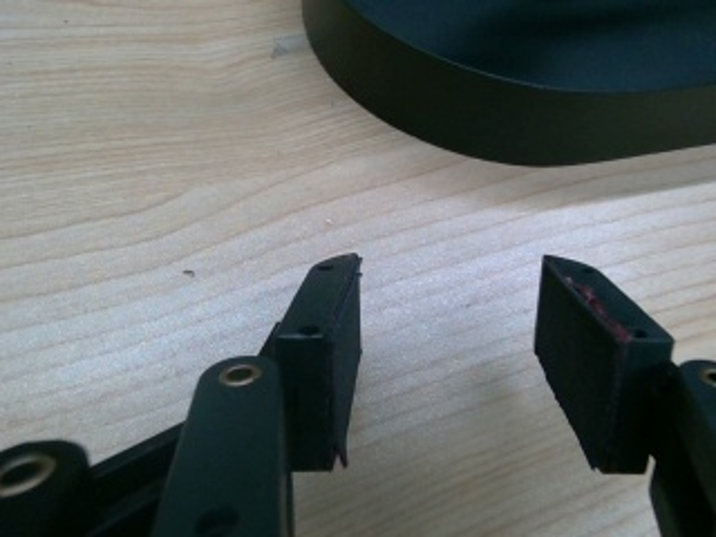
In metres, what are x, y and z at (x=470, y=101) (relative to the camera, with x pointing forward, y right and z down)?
(0.130, 0.031, -0.045)

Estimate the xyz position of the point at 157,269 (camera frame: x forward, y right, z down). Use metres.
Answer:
(0.126, -0.050, 0.000)

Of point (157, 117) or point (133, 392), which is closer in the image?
point (133, 392)

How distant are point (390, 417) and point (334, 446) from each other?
0.036m

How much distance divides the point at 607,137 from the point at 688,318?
5.7 cm

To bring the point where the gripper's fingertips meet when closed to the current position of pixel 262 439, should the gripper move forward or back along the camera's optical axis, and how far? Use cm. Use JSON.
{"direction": "back", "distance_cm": 5.5}

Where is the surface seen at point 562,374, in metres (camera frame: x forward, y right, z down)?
(0.086, 0.038, 0.020)

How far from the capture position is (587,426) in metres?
0.077

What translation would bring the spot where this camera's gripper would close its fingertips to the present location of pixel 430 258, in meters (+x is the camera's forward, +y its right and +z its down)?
(0.018, 0.000, -0.010)

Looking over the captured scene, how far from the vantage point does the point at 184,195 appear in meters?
0.138

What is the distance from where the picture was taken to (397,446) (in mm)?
107

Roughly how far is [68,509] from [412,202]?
0.107m

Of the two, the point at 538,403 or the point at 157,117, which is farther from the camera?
the point at 157,117

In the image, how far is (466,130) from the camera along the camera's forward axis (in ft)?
0.457

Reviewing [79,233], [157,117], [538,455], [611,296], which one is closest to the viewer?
[611,296]

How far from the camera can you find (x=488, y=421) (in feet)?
0.360

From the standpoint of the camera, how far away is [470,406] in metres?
0.111

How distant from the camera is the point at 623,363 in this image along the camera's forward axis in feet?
0.220

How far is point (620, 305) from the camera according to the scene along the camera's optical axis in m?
0.075

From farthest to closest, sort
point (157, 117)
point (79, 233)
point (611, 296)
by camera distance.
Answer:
point (157, 117)
point (79, 233)
point (611, 296)

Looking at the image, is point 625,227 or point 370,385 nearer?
point 370,385

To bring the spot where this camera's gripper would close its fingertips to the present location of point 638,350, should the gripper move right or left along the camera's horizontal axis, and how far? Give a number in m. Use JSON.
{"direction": "right", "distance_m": 0.020}

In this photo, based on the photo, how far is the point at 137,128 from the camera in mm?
149

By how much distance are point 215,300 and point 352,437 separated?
0.154 ft

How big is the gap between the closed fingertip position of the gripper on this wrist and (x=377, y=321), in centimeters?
1.9

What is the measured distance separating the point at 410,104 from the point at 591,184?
6.1cm

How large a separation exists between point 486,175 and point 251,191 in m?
0.069
